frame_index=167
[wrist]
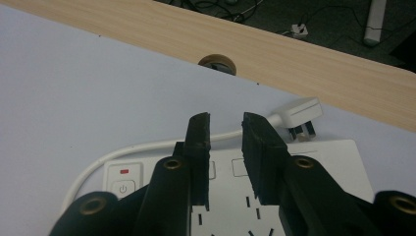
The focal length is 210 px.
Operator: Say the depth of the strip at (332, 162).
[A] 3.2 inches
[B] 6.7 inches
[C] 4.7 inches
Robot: [B] 6.7 inches
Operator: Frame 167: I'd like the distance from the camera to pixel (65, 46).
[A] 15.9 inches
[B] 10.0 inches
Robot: [B] 10.0 inches
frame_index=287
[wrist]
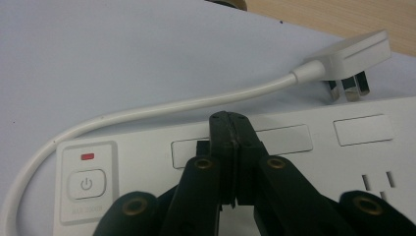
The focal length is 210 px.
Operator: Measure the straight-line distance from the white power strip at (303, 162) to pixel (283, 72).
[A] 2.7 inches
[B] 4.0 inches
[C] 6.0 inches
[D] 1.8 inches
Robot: [A] 2.7 inches
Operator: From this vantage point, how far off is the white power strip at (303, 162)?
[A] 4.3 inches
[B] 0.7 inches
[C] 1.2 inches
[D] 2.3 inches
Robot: [A] 4.3 inches
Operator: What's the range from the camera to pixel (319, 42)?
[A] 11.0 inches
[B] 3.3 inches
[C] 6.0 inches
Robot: [C] 6.0 inches
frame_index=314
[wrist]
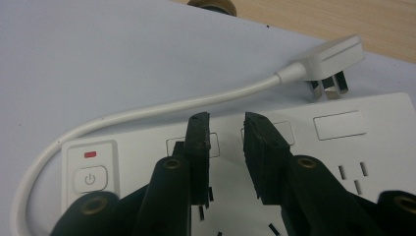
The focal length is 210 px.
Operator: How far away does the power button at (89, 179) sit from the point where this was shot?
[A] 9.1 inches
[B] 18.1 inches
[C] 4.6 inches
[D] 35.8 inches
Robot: [C] 4.6 inches
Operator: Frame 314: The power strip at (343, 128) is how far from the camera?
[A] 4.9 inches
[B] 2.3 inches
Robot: [A] 4.9 inches
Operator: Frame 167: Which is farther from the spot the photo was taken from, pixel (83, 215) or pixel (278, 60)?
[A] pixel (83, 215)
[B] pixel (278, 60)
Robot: [B] pixel (278, 60)
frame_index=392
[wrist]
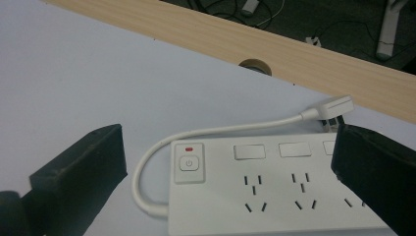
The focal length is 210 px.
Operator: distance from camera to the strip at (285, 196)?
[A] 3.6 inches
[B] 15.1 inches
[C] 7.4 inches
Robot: [C] 7.4 inches
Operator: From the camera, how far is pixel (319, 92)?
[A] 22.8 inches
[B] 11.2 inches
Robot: [B] 11.2 inches
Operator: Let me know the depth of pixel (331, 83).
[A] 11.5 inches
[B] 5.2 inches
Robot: [A] 11.5 inches
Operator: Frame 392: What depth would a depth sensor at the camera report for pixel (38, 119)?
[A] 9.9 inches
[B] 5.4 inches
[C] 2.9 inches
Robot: [A] 9.9 inches
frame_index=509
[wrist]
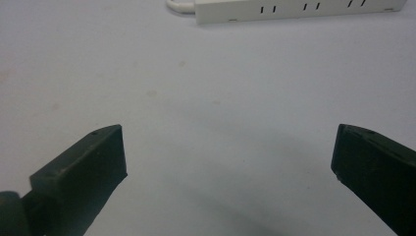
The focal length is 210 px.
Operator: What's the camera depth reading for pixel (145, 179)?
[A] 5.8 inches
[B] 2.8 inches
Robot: [A] 5.8 inches
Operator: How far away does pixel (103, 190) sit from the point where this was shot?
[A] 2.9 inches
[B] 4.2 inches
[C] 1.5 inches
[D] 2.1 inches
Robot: [A] 2.9 inches
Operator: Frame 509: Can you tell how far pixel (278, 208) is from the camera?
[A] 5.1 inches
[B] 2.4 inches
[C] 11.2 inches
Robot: [A] 5.1 inches
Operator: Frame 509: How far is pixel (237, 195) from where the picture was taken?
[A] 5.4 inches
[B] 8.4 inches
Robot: [A] 5.4 inches
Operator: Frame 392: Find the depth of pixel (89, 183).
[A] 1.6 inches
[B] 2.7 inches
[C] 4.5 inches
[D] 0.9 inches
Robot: [B] 2.7 inches
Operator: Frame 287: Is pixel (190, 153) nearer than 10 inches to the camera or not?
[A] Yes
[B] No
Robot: [A] Yes
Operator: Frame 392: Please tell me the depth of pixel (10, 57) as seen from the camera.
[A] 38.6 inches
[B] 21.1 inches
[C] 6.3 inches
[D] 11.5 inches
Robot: [D] 11.5 inches
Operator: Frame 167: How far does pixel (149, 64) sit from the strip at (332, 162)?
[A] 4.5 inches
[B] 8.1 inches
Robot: [B] 8.1 inches
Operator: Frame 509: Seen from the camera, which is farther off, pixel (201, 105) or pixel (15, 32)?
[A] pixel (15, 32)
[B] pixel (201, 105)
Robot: [A] pixel (15, 32)
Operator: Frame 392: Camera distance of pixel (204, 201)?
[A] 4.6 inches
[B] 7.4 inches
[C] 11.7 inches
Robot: [B] 7.4 inches
